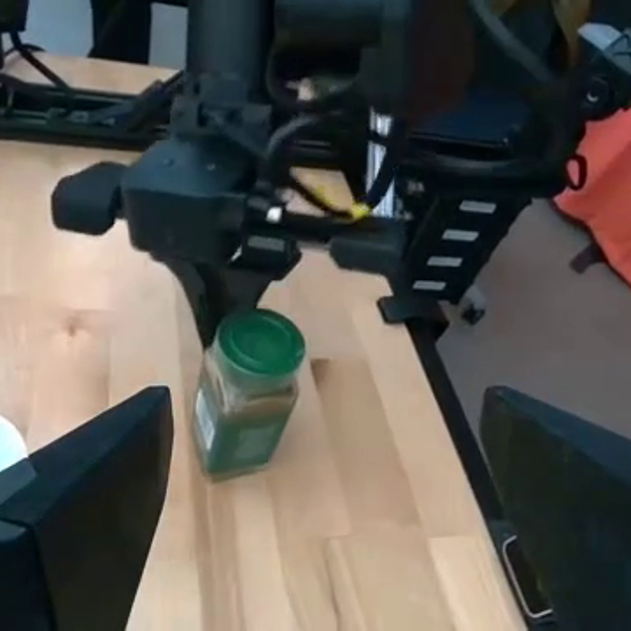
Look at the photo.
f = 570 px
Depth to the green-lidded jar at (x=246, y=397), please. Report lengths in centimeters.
I'd say 27.9 centimeters.
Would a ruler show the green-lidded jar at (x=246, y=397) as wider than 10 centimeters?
Nope
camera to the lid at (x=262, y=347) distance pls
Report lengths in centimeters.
Looks like 28.0 centimeters.
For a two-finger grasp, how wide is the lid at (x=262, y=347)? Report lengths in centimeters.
Close to 4.3 centimeters.
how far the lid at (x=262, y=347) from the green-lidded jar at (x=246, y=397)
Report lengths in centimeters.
Somewhere around 2.5 centimeters.
